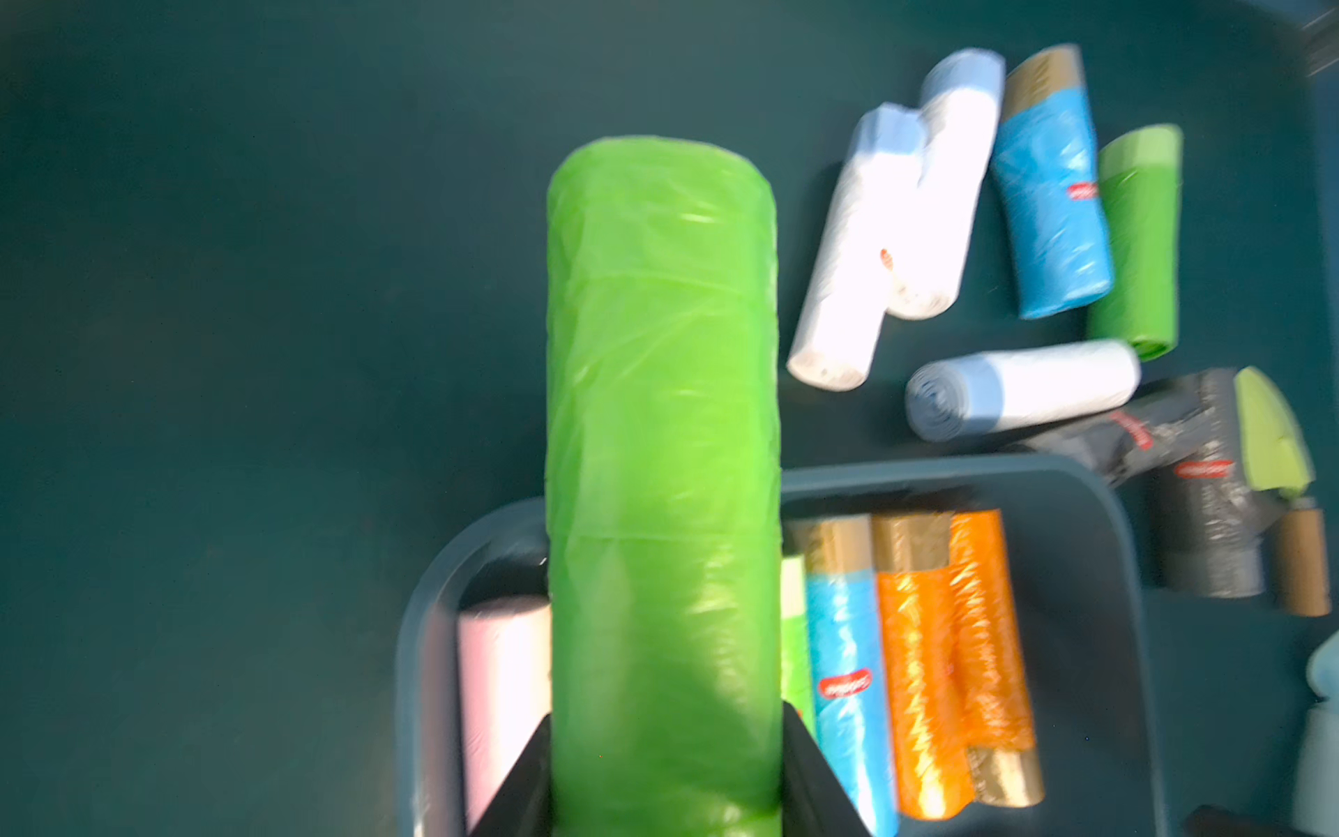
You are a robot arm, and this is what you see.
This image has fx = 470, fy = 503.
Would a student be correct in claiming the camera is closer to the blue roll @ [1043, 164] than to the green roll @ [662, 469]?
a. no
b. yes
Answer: a
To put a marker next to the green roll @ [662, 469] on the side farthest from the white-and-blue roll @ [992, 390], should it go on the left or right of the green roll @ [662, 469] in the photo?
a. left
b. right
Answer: a
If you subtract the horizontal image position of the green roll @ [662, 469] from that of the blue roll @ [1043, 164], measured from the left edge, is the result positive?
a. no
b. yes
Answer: b
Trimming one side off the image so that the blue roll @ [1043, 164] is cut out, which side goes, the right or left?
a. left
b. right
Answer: b
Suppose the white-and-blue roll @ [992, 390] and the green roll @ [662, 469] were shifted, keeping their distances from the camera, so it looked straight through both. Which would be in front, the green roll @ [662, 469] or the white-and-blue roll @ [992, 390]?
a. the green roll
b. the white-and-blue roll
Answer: a
